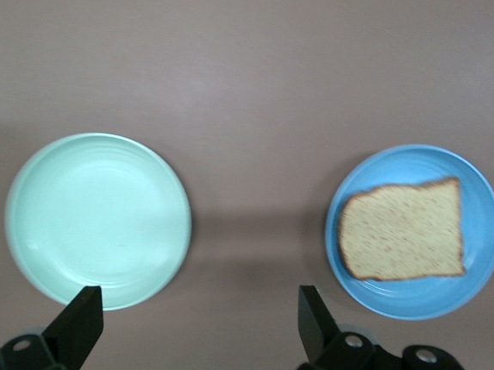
Is the straight-line distance from the robot's fingertips to the bread slice at most 20 cm? Reply YES or NO.
NO.
Hey, are your fingertips off to the left of the blue plate at [423, 298]? Reply YES or NO.
YES.
For moving the bread slice to the blue plate at [423, 298], state the direction in the image: up or down.
Down.
